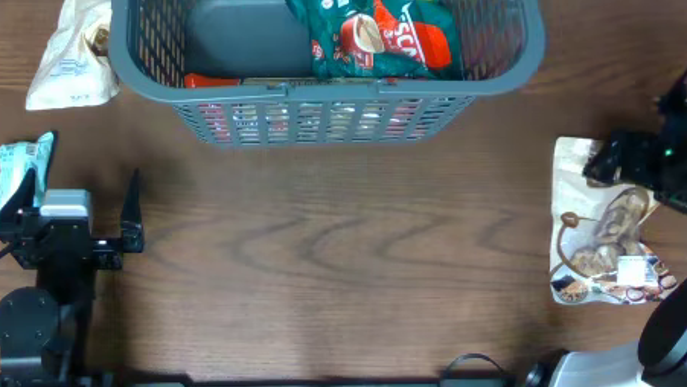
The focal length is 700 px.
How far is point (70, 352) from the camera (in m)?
0.644
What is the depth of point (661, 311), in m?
0.506
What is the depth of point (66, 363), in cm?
63.1
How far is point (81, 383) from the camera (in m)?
0.635
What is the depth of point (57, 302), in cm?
58.8
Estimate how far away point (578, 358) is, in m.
0.666
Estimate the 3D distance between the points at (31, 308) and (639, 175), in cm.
63.9
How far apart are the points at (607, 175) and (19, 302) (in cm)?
63.4
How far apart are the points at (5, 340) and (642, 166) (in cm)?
67.0
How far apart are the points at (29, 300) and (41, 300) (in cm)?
1.0
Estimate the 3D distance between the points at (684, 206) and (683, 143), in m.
0.096
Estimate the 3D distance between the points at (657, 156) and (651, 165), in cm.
1.4
